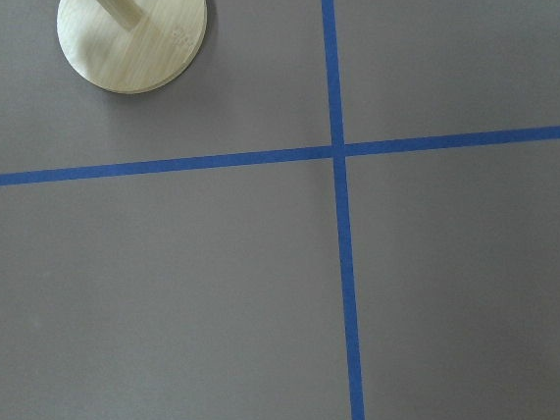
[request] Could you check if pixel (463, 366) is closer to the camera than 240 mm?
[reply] No.
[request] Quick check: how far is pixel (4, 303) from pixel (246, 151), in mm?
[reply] 248
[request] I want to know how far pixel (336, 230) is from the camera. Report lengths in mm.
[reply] 368
